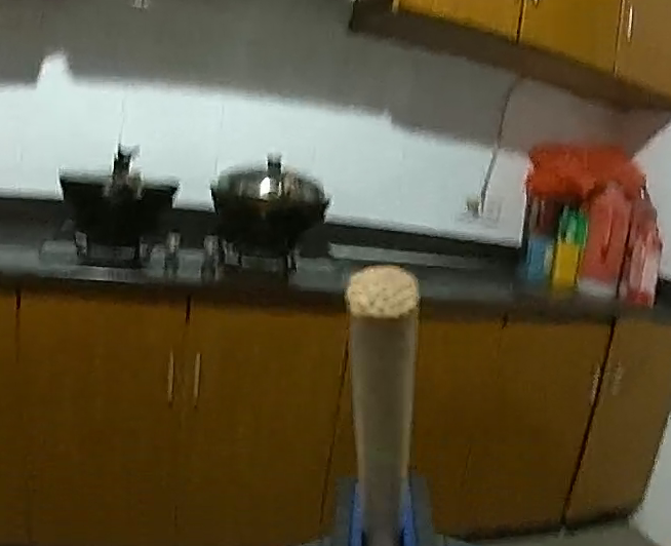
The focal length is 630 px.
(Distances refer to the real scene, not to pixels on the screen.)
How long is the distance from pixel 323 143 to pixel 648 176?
3.895 ft

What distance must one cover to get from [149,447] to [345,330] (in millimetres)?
540

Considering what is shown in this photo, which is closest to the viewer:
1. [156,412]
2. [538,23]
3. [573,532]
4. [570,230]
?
[156,412]

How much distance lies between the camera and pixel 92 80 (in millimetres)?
1726

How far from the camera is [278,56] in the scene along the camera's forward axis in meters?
1.878

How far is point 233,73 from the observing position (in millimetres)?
1847

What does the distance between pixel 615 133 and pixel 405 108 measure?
89.6 centimetres

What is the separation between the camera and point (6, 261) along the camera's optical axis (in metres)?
1.276

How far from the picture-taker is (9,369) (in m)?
1.258

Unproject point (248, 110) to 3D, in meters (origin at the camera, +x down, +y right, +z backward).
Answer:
(-0.500, -0.268, -1.882)

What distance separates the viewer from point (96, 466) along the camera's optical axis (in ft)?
4.444

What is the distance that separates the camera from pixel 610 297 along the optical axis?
1868 millimetres

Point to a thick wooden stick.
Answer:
(379,369)

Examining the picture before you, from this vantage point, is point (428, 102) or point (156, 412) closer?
point (156, 412)

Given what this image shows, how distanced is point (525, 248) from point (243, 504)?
129.9 cm

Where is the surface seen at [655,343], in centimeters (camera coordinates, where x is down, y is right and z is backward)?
(20.4, 99.8, -178.7)

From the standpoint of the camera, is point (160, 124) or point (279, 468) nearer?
point (279, 468)

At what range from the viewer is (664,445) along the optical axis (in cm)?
188.1
